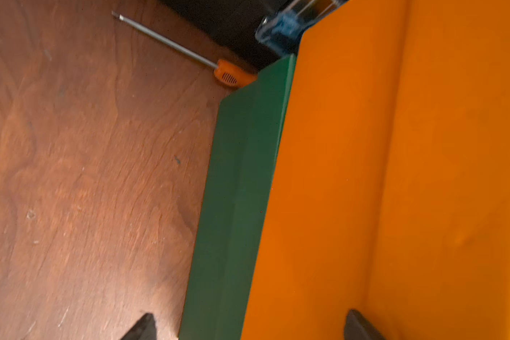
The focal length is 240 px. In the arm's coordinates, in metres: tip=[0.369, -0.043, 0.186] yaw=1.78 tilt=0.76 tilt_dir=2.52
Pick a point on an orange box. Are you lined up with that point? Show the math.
Orange box: pixel (380, 183)
Where the gripper would land if it went straight down: (152, 237)
Error right in the image: about 0.044 m
Error up in the image: about 0.049 m
Image right, in the arm's axes = (cos(yaw), sin(yaw)) = (cos(1.78), sin(1.78)) = (-0.208, 0.978)
Image up, in the arm's axes = (-sin(yaw), cos(yaw)) = (-0.978, -0.208)
Move = error right * image right + error up * image up = 0.044 * (-0.208, 0.978) + 0.049 * (-0.978, -0.208) = (-0.057, 0.033) m
Target = tip + move = (0.369, -0.043) + (-0.057, 0.033) = (0.312, -0.010) m
Length of the move = sqrt((-0.057)^2 + 0.033^2) = 0.066 m
Lined up (within 0.02 m)? 0.066 >= 0.02, so no
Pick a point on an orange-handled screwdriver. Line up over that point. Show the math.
Orange-handled screwdriver: pixel (230, 76)
Where the gripper would land if it went straight down: (152, 237)
Error right in the image: about 0.075 m
Error up in the image: about 0.156 m
Image right, in the arm's axes = (cos(yaw), sin(yaw)) = (cos(1.78), sin(1.78)) = (-0.208, 0.978)
Image up, in the arm's axes = (-sin(yaw), cos(yaw)) = (-0.978, -0.208)
Move = error right * image right + error up * image up = 0.075 * (-0.208, 0.978) + 0.156 * (-0.978, -0.208) = (-0.168, 0.041) m
Target = tip + move = (0.369, -0.043) + (-0.168, 0.041) = (0.201, -0.002) m
Length of the move = sqrt((-0.168)^2 + 0.041^2) = 0.173 m
Lined up before moving (within 0.02 m)? 0.173 >= 0.02, so no
